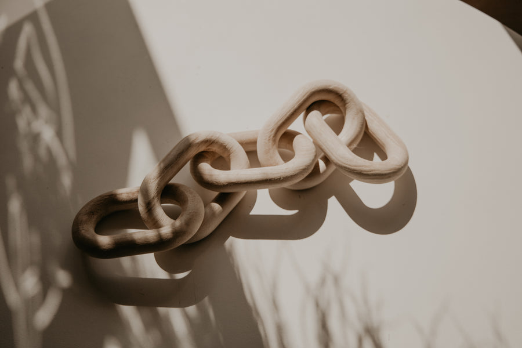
what is distance between the wooden chain at (241, 171) and pixel (343, 75)
[cm] Tell me briefly.
About 17.2cm.
what is distance between pixel (71, 252) and pixel (398, 152)
[cm] Tell me briefly.
About 30.9cm.
Estimate the extra distance from the camera to pixel (343, 75) compared with the wooden chain at (241, 171). [cm] Tell me briefly.
Something like 9.0cm.
Could you estimate how far pixel (398, 152) is from the camera in cm? Tell me briefly.
40.8cm from the camera.
How much distance separates the camera from pixel (242, 285) in cm? Tell me briefly.
Around 39.5cm.
What's the z-distance of pixel (71, 252) from the camera in cm? Answer in a sentence.
It's about 39.7cm away.
